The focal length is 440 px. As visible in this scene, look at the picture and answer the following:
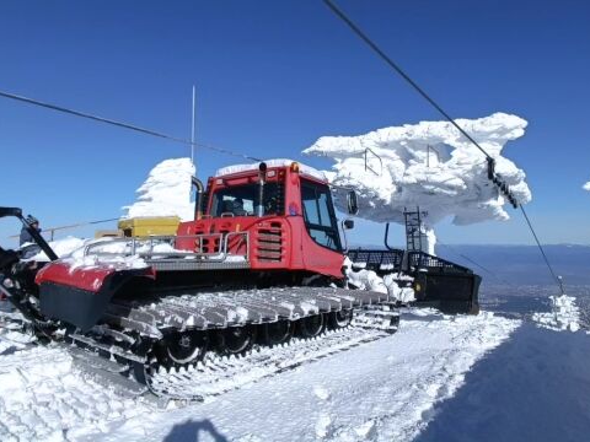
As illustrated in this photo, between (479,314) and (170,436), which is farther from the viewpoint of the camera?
(479,314)

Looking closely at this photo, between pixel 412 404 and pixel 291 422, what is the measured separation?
117 centimetres

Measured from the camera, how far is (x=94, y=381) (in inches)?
192

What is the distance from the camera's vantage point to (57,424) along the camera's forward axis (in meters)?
3.88

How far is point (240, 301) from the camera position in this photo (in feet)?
18.3

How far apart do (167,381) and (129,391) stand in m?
0.43

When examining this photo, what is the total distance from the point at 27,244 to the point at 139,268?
2.57 m

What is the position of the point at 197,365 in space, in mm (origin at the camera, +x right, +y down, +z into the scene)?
(-1146, 1701, 5269)

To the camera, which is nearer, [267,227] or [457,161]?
[267,227]

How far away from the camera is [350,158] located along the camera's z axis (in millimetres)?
27919

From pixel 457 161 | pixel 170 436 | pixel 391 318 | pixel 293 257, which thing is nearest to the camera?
pixel 170 436

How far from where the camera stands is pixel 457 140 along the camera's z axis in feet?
76.0

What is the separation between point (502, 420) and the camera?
3.68 meters

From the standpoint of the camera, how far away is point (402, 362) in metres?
5.98

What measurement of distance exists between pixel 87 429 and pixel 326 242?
4.85 metres

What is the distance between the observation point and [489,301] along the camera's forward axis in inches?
2366

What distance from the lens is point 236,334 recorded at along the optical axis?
5.62 meters

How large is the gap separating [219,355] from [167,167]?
20.4m

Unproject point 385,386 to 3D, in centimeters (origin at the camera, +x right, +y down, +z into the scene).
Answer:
(100, 183, 487)

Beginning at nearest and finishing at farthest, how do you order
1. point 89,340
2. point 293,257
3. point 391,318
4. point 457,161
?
point 89,340, point 293,257, point 391,318, point 457,161

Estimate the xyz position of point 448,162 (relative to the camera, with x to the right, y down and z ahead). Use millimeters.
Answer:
(8033, -3063, 22954)

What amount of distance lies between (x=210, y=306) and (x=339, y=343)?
8.34 feet

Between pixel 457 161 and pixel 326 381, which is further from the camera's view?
pixel 457 161
